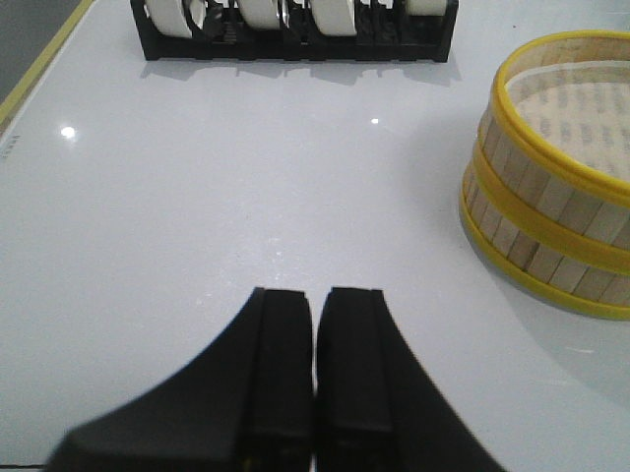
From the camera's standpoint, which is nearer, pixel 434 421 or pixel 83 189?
pixel 434 421

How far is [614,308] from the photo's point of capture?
0.37 m

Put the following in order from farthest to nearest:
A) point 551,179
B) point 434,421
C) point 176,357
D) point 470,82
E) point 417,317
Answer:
point 470,82, point 417,317, point 176,357, point 551,179, point 434,421

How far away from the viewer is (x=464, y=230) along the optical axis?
0.44 meters

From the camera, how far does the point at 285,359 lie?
0.289ft

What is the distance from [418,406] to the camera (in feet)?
0.25

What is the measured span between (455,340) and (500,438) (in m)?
0.07

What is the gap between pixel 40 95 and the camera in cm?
59.3

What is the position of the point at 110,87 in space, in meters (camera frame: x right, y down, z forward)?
(-0.256, -0.159, 0.607)

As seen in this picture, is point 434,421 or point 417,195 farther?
point 417,195

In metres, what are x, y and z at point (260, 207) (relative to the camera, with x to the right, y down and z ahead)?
(-0.053, -0.006, 0.464)

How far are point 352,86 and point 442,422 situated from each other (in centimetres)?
56.8

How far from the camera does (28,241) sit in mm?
436

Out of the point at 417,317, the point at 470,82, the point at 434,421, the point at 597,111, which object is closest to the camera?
the point at 434,421

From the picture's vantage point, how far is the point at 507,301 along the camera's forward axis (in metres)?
0.39

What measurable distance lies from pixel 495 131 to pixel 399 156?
0.15 meters

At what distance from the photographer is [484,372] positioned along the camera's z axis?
35.2 centimetres

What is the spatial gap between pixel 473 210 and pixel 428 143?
0.13 metres

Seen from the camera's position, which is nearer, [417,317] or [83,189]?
[417,317]

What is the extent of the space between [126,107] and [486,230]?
0.43 metres

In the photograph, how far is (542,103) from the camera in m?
0.42

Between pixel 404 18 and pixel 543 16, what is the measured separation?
24.0cm

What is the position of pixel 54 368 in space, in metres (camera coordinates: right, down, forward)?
(-0.190, 0.112, 0.353)
